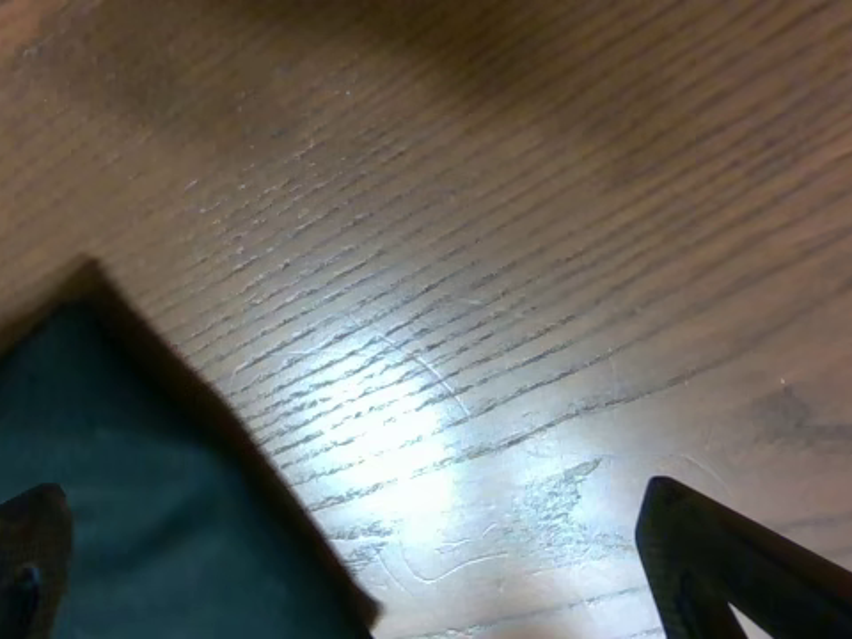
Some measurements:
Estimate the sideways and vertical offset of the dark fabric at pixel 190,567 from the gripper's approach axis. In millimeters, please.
58mm left; 98mm down
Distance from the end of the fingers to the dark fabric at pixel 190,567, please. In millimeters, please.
139mm
